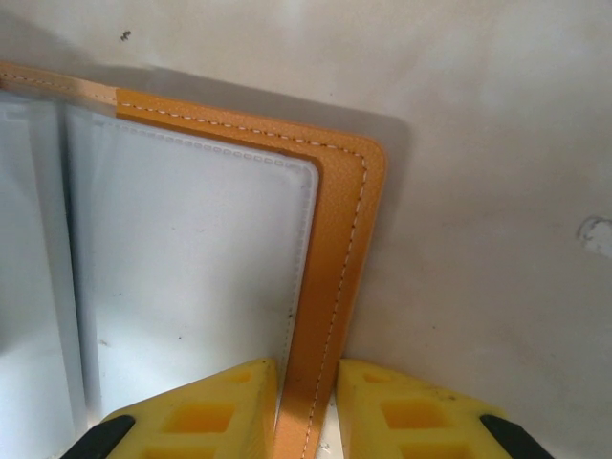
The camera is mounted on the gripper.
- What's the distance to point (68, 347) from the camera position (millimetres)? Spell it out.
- One hundred five millimetres.
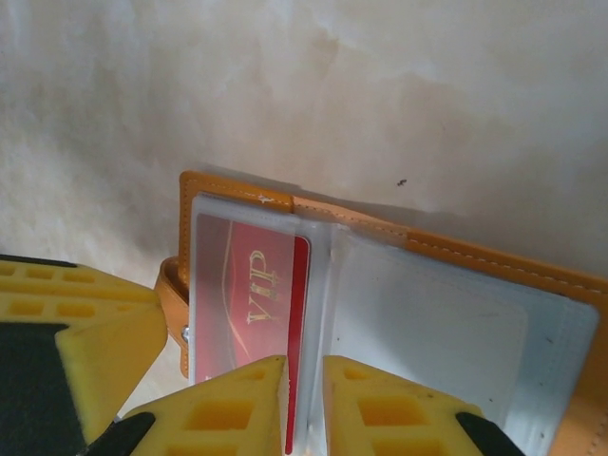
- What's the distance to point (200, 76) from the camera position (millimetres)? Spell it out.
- One hundred forty-nine millimetres.
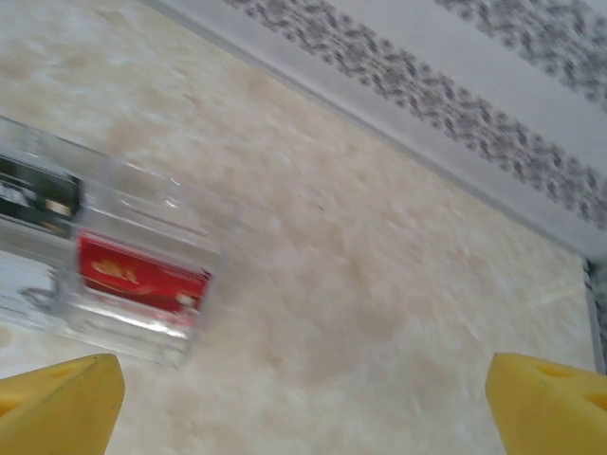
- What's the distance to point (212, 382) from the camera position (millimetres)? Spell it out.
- Three hundred millimetres.
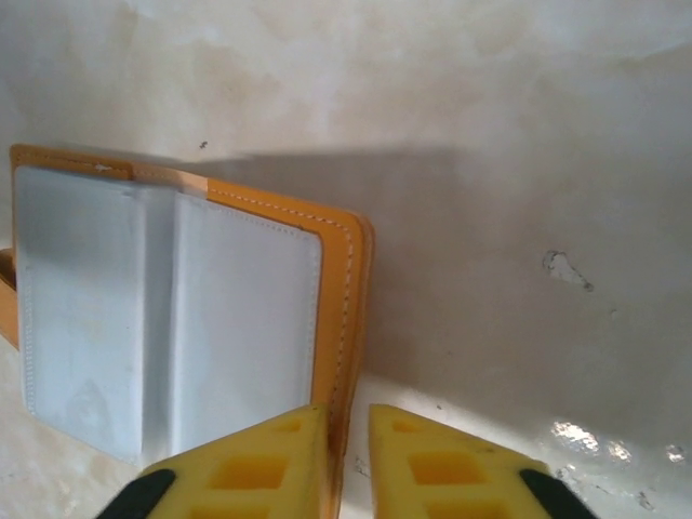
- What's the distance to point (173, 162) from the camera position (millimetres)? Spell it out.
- One hundred thirty-six millimetres.
